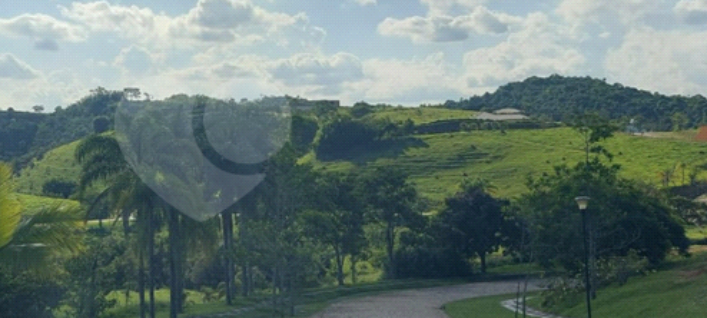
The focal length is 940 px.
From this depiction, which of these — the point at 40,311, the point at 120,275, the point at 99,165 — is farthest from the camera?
the point at 120,275

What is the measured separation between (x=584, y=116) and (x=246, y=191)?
700 inches

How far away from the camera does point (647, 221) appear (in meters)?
55.5

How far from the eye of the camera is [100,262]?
4401 cm

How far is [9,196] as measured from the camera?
75.6 feet

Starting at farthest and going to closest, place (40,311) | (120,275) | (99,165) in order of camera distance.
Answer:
(120,275), (40,311), (99,165)

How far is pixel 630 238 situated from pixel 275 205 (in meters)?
18.5

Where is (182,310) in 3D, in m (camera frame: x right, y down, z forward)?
(-8.40, 7.46, 45.79)

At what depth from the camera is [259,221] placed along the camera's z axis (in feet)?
162

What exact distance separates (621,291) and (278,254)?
49.2ft

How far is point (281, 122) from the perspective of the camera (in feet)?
190

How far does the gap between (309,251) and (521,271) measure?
95.0ft

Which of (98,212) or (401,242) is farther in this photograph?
(401,242)

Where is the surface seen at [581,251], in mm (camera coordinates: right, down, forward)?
(10021, 4124, 44354)

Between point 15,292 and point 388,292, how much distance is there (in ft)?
102

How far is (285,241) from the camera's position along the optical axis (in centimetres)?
4707

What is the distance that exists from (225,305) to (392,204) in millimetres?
29934

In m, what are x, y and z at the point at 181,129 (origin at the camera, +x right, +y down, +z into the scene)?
(-8.52, -1.45, 46.03)

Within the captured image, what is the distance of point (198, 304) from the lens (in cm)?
5338

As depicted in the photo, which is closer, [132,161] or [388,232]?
[132,161]

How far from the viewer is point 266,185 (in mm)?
52882

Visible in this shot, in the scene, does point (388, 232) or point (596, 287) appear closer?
point (596, 287)

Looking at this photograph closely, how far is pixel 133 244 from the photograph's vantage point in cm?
4254
